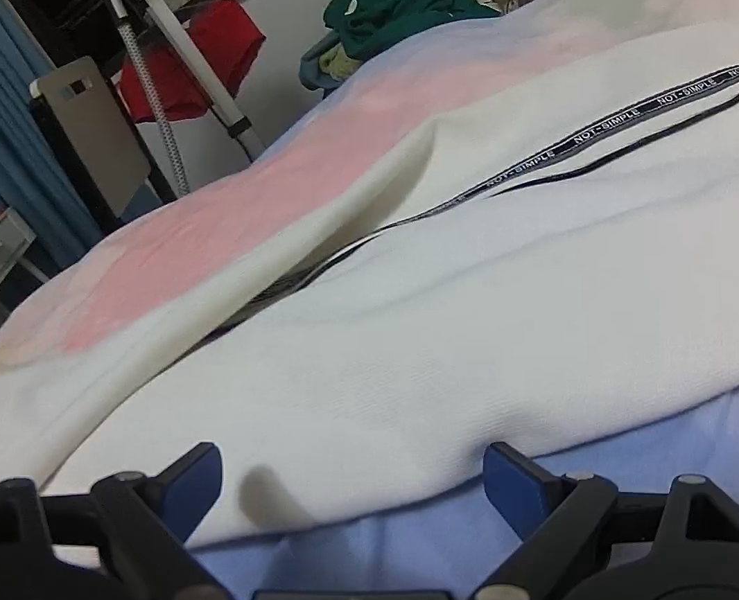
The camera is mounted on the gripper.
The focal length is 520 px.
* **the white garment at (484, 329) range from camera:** 18.4 cm
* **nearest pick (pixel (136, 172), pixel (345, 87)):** pixel (345, 87)
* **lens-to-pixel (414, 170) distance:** 36.3 cm
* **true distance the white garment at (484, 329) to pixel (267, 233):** 27.9 cm
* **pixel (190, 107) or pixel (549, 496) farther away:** pixel (190, 107)
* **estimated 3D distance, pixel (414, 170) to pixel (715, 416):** 26.7 cm
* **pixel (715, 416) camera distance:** 14.9 cm
